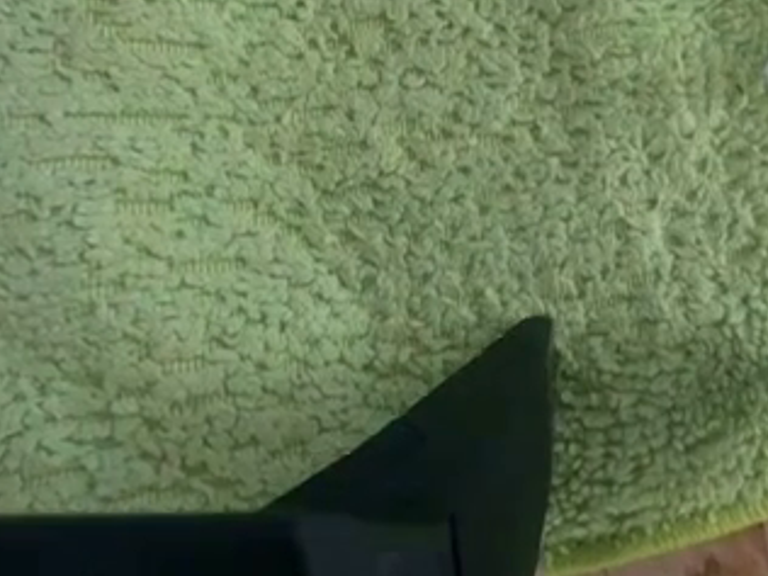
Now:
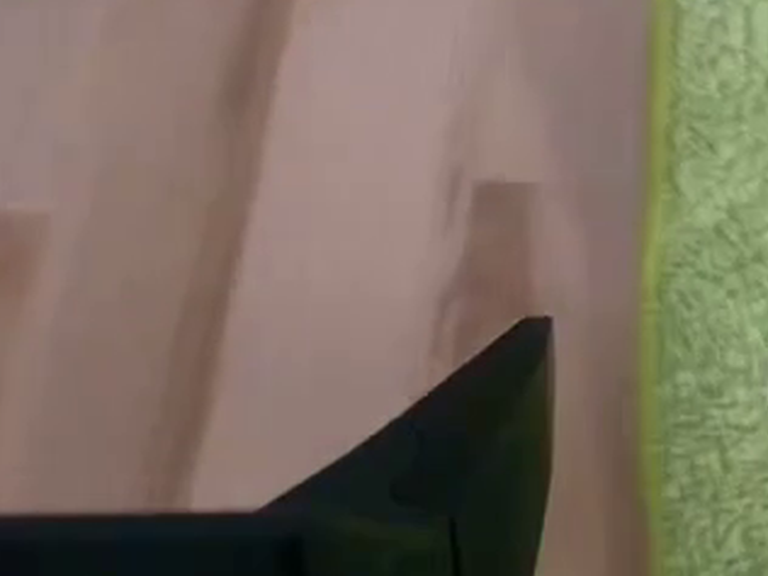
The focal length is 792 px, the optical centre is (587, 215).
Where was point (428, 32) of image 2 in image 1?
out of view
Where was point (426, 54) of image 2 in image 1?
out of view
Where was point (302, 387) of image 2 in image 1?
out of view
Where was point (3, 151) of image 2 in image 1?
out of view
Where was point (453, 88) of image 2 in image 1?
out of view
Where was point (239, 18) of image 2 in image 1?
out of view
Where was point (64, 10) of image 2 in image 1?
out of view
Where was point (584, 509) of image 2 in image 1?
out of view
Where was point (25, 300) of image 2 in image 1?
out of view
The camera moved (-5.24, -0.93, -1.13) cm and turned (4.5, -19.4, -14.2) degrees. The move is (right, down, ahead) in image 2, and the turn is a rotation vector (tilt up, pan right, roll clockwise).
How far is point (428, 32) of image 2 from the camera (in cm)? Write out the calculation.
Same point in image 1: out of view, so can't triangulate
Depth ≈ 15.4 cm
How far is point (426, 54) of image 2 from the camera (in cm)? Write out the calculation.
Same point in image 1: out of view, so can't triangulate
Depth ≈ 15.3 cm
